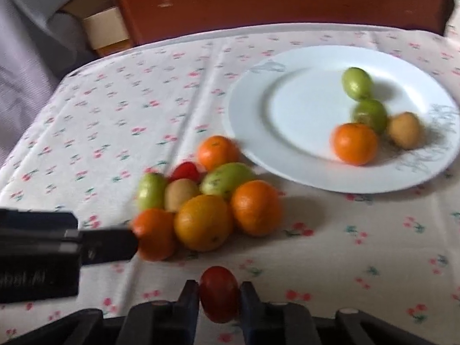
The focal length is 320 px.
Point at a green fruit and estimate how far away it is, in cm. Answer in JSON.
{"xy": [357, 83], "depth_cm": 23.7}
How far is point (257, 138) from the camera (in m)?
0.24
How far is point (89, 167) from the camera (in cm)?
28.7
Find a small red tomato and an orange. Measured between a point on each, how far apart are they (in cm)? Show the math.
Small red tomato: at (220, 295), depth ≈ 13.4 cm
Orange: at (256, 205), depth ≈ 18.2 cm
Offset across the image ≈ 4.5 cm
Depth offset = 18.2 - 13.4 = 4.8 cm
Total distance = √(offset across the image² + depth offset²) = √(4.5² + 4.8²) = 6.6 cm
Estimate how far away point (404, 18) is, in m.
0.31
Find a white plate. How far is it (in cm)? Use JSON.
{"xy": [287, 103], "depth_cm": 27.0}
